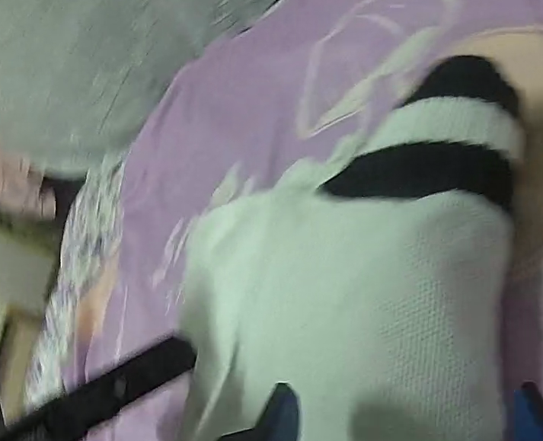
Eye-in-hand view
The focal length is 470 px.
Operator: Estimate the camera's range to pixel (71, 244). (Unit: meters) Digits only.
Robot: 1.044
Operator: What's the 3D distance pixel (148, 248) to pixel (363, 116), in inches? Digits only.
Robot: 13.3
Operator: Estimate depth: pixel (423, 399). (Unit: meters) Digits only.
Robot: 0.122
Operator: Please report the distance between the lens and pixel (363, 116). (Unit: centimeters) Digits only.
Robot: 32.8
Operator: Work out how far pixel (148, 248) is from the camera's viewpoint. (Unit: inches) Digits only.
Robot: 22.3
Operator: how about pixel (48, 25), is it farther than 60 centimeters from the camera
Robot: Yes
